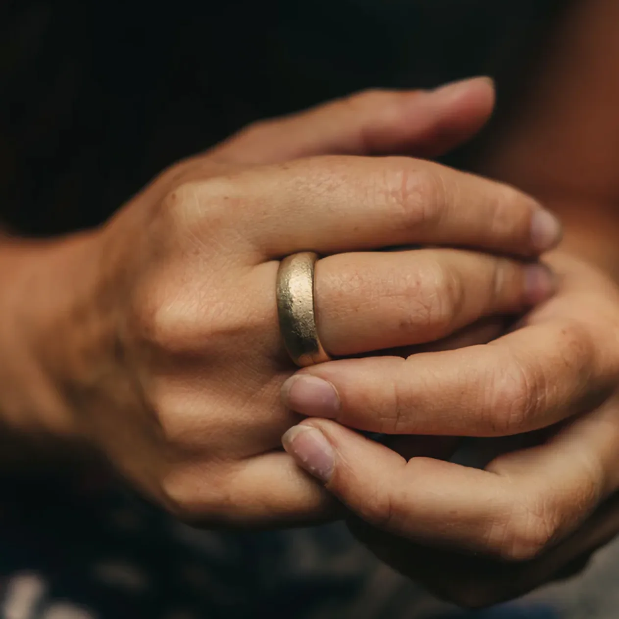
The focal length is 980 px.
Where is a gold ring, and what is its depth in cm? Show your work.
Position in the image: (299, 309)
Opposite edges: (293, 254), (305, 366)
Apparent span = sqrt((305 - 293)**2 + (366 - 254)**2) = 113 px
Physical span ~ 2.1 cm
Distance = focal length * physical span / apparent span = 980 * 2.1 / 113 = 18.2 cm
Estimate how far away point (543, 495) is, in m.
0.184
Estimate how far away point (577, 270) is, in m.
0.217
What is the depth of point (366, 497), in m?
0.180
